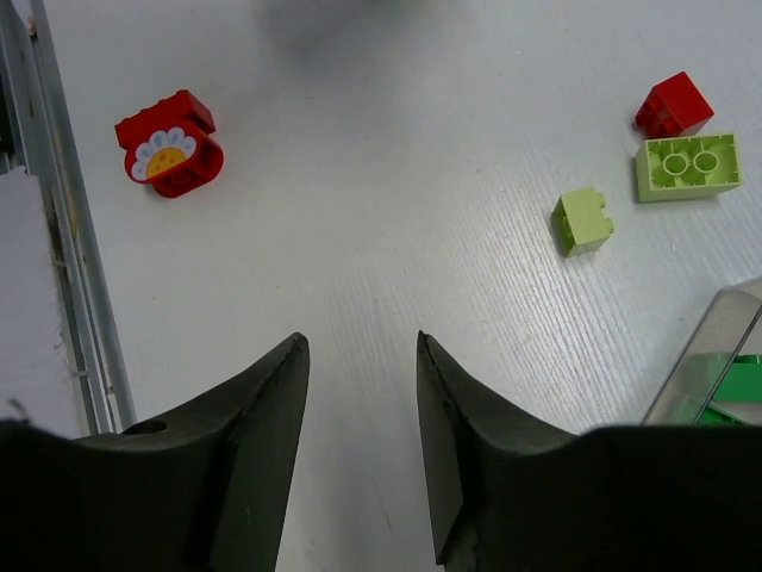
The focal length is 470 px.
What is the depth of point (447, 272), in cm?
30.9
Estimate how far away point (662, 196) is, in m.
0.276
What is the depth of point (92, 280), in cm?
37.1
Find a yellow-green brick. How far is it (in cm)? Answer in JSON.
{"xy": [584, 227], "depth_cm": 26.6}
